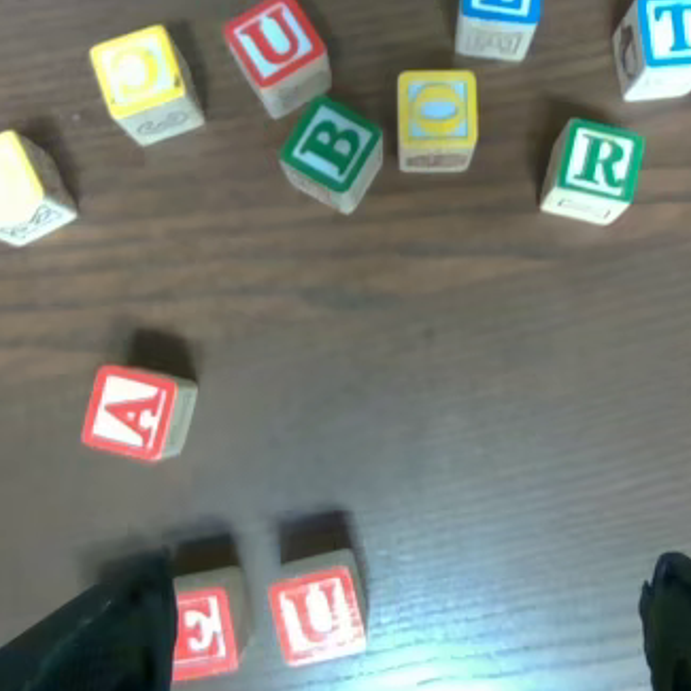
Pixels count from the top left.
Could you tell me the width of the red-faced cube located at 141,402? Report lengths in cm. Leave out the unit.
3.7
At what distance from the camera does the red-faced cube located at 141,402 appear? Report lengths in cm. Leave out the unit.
25.4
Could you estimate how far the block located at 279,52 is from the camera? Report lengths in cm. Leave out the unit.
26.2
